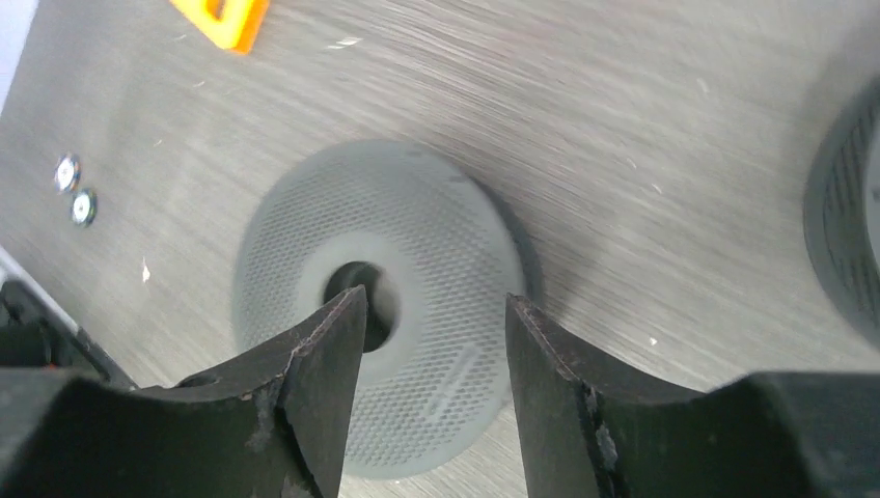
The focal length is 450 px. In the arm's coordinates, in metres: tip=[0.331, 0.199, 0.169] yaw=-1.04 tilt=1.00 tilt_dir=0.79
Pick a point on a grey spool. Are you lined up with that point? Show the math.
Grey spool: at (374, 212)
Where the gripper would land, going straight down: (526, 292)
Gap right in the picture: about -0.076 m
Gap up in the picture: about 0.046 m
Picture right, in the arm's axes = (cos(yaw), sin(yaw)) = (cos(-1.04), sin(-1.04)) = (0.506, -0.862)
Picture up, in the arm's axes = (-sin(yaw), cos(yaw)) = (0.862, 0.506)
Move = gap right * picture right + gap up * picture up = -0.076 * (0.506, -0.862) + 0.046 * (0.862, 0.506) = (0.001, 0.089) m
New position = tip + move = (0.331, 0.199) + (0.001, 0.089) = (0.332, 0.288) m
Length of the move = sqrt(0.001^2 + 0.089^2) = 0.089 m
Lined up (within 0.02 m)? 0.089 >= 0.02, so no
